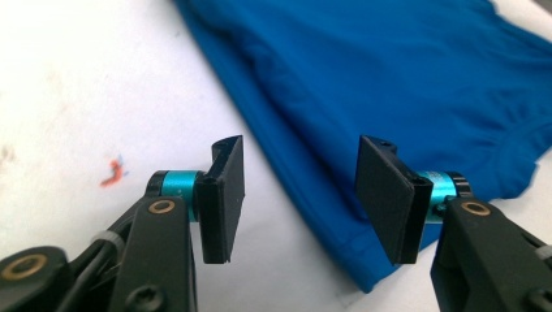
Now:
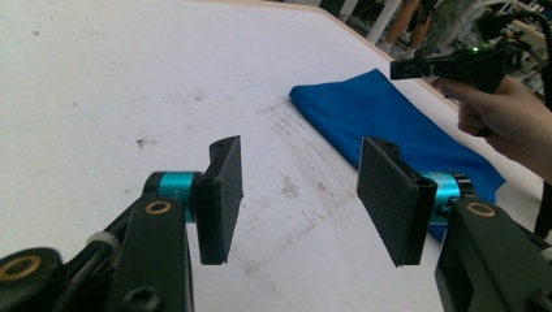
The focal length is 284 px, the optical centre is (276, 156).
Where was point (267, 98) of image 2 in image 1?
out of view
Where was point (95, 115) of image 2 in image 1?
out of view
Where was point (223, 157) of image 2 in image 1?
on the gripper
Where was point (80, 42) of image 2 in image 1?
out of view
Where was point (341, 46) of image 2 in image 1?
out of view
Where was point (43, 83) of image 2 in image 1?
out of view
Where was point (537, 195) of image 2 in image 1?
out of view
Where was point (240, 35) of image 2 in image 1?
out of view
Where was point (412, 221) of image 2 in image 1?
on the gripper
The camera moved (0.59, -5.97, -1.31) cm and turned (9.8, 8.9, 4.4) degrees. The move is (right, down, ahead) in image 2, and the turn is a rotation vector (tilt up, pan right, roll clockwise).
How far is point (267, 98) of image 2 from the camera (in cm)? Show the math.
In image 1: out of view, so can't triangulate
Depth by eye ≈ 30.7 cm
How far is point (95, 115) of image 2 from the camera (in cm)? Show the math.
In image 1: out of view, so can't triangulate
Depth by eye ≈ 20.8 cm
